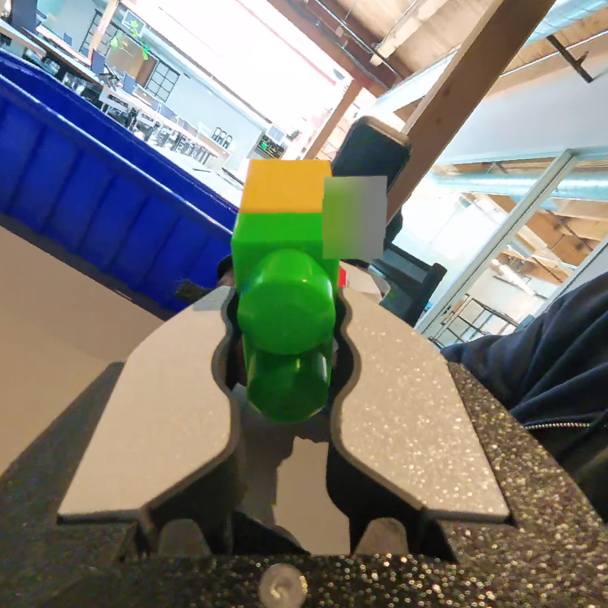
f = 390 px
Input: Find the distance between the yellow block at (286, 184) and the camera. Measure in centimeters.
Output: Approx. 13.2 centimeters.
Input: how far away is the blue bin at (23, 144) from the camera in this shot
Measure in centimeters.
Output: Approx. 32.6 centimeters.
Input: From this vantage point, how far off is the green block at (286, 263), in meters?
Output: Approx. 0.104 meters.
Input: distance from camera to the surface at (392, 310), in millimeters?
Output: Approx. 1247 millimeters.
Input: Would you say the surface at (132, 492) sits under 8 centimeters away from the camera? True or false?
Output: True.
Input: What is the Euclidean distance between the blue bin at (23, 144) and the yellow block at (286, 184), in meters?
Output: Approx. 0.316 meters.
